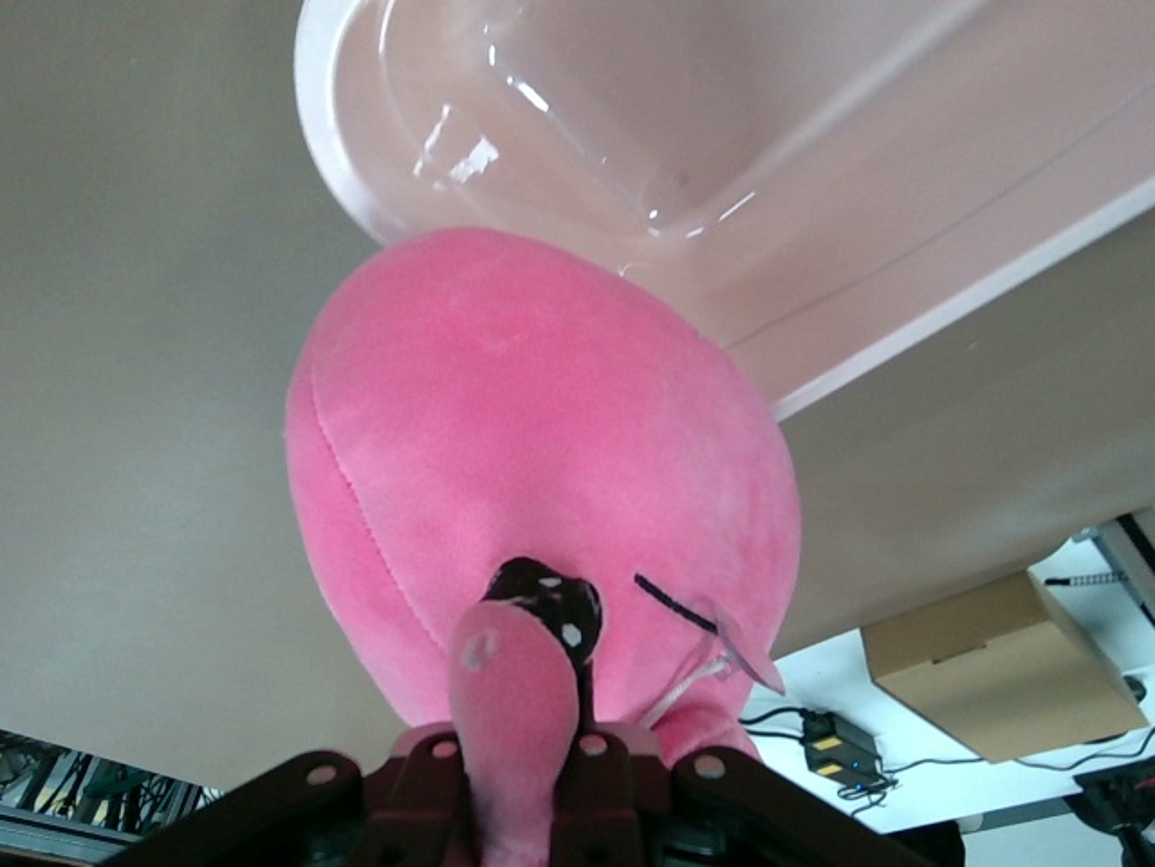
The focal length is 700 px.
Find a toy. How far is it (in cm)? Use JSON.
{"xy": [498, 405], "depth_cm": 17.2}
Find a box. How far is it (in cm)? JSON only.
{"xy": [993, 660], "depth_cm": 62.0}
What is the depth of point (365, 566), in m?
0.21
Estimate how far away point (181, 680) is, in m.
0.81
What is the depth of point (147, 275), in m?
0.43
